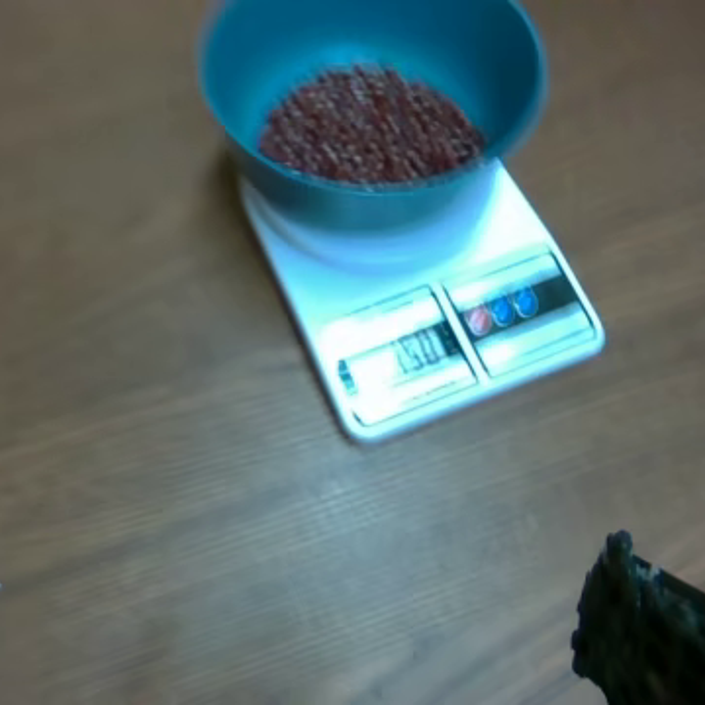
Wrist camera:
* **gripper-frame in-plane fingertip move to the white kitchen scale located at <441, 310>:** right 8.2 cm, down 5.7 cm
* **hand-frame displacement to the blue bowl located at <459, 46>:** right 9.6 cm, up 7.1 cm, forward 32.7 cm
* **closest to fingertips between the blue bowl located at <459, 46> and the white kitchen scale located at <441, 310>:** the white kitchen scale
